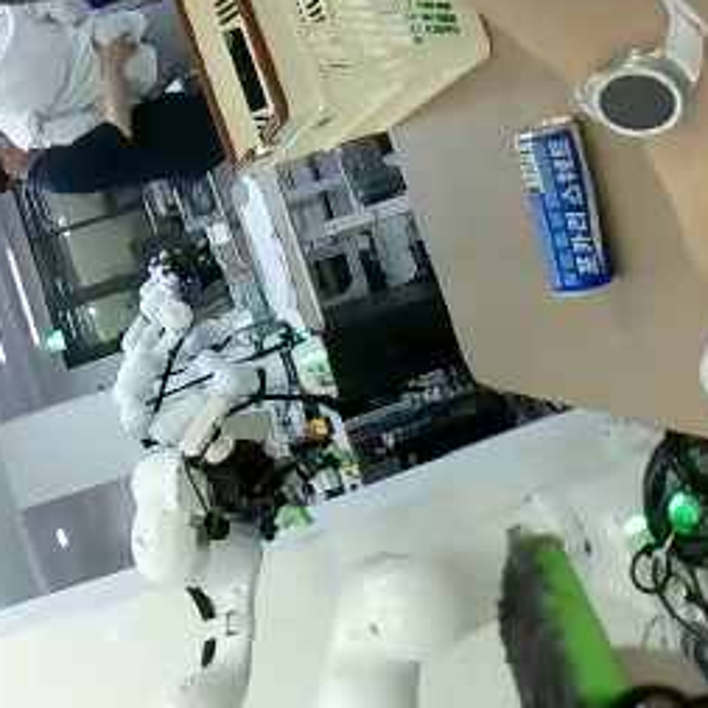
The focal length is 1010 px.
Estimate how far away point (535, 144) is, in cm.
75.9
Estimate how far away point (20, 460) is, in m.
5.71
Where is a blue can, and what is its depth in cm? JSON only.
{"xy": [552, 163], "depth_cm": 75.4}
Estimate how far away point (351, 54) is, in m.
0.85
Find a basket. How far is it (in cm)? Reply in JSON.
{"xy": [323, 43], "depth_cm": 84.6}
